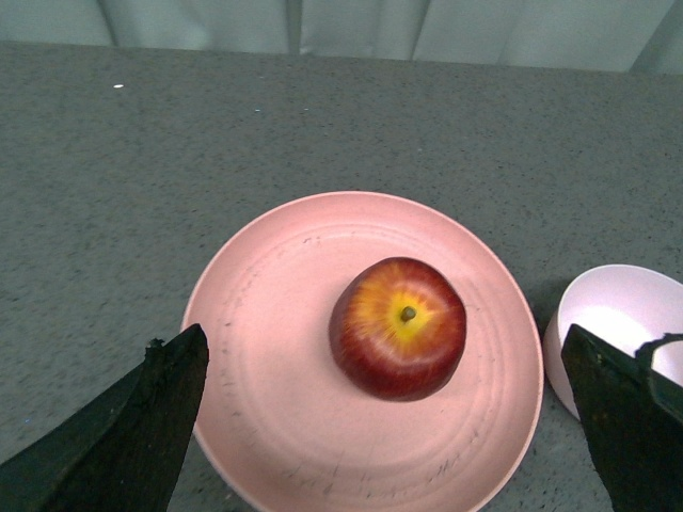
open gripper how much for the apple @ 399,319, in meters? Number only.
0.073
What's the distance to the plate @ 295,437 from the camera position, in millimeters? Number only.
252
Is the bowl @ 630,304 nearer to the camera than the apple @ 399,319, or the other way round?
apple
